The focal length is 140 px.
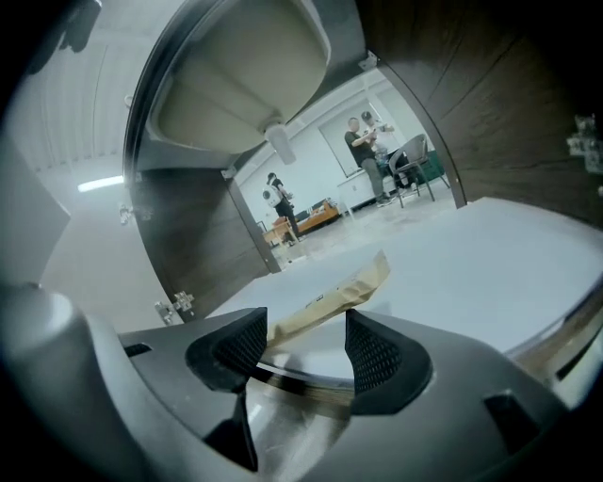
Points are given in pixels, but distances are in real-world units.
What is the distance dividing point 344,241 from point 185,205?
128.1 centimetres

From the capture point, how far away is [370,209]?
250.4 cm

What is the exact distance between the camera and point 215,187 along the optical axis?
530mm

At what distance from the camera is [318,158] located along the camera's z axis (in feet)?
11.696

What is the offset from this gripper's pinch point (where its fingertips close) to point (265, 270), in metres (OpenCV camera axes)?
(-0.154, 0.079, 0.498)

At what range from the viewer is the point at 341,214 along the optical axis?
3766mm

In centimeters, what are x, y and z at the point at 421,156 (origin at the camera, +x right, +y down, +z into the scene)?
(127.9, -89.8, 112.8)

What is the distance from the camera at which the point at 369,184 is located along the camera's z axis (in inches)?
112.05

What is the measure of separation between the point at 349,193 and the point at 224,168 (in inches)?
118.32

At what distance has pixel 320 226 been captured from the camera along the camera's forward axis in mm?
3614

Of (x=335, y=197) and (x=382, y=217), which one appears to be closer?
(x=382, y=217)

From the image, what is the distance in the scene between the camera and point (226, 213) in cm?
54.1

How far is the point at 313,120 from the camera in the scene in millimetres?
3207

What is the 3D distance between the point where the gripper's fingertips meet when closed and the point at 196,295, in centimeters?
40.6

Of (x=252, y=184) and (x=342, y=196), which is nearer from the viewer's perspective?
(x=342, y=196)

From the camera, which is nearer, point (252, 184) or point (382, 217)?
point (382, 217)

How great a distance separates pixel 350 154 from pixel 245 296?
3970 mm

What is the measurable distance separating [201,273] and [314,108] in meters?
4.192

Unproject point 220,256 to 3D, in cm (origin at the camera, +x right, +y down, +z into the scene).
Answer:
(-28.9, 5.7, 46.1)

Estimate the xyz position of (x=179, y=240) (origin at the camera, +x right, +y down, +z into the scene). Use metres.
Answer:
(-0.377, 0.000, 0.360)

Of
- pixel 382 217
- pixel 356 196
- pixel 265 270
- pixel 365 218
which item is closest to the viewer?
pixel 265 270

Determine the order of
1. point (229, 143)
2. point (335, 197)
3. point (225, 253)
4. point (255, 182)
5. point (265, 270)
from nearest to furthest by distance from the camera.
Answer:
point (229, 143) → point (225, 253) → point (265, 270) → point (335, 197) → point (255, 182)

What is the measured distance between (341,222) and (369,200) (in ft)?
2.950

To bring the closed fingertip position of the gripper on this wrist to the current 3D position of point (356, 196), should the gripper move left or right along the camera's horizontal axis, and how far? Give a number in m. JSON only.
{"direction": "right", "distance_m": 1.255}

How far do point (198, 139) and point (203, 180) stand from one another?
10.21 inches

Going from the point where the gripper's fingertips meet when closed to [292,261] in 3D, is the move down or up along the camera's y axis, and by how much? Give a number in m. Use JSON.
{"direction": "down", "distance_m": 0.175}

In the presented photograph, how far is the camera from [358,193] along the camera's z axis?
302.2cm
